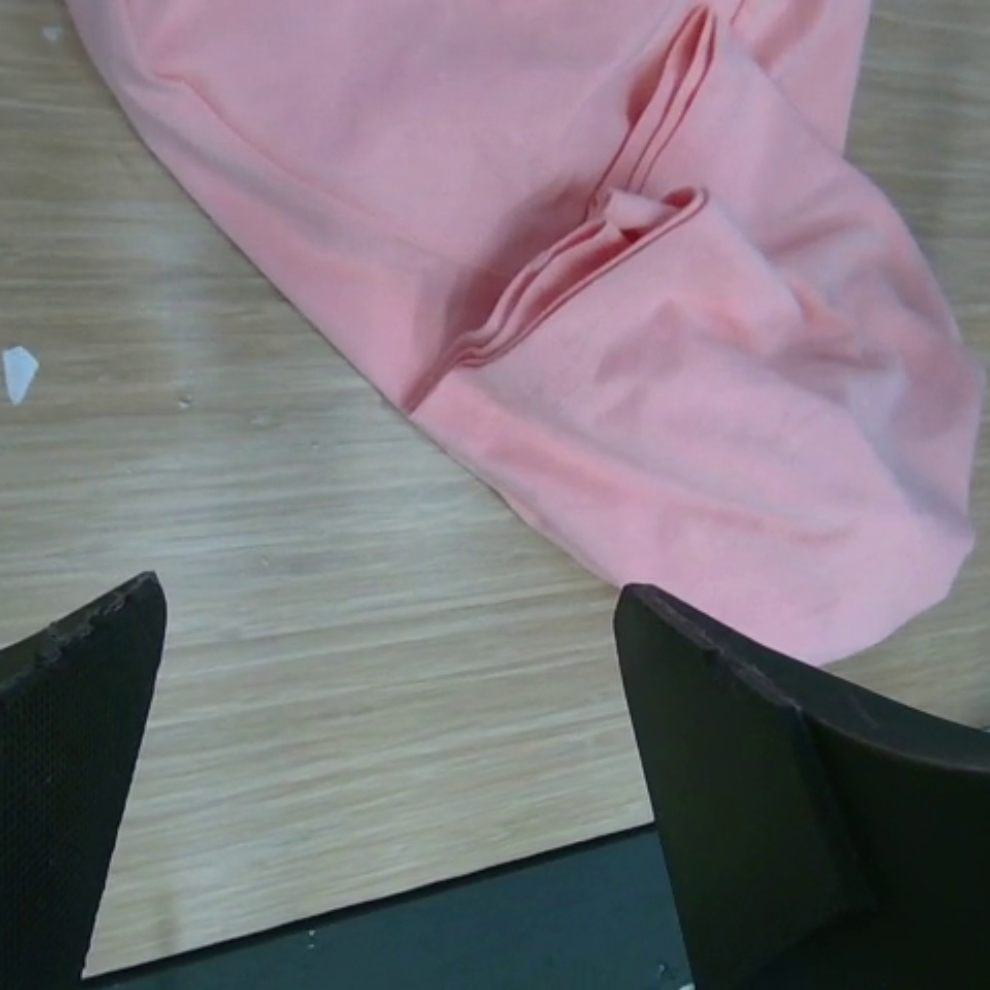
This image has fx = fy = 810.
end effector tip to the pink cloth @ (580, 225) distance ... 146 millimeters.
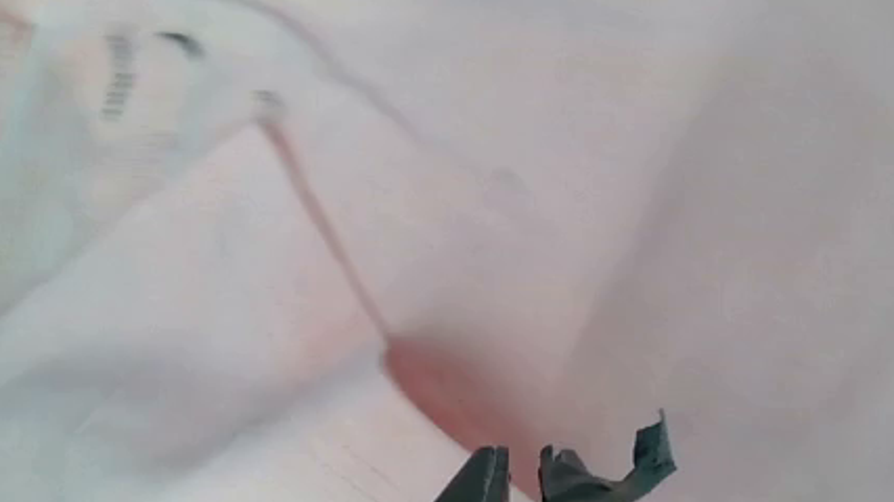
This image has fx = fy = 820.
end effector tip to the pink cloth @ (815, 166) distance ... 97 millimeters.
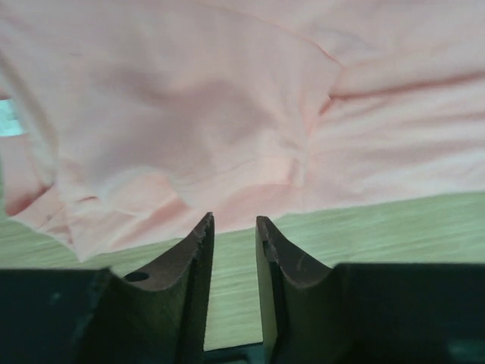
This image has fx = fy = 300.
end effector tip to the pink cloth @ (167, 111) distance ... 107 millimeters.
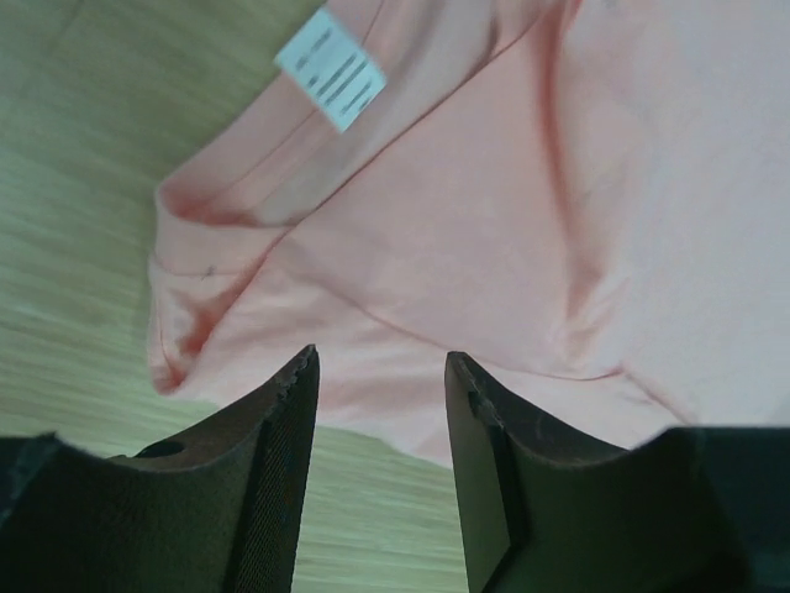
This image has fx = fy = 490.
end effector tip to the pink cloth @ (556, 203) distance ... 130 millimeters.
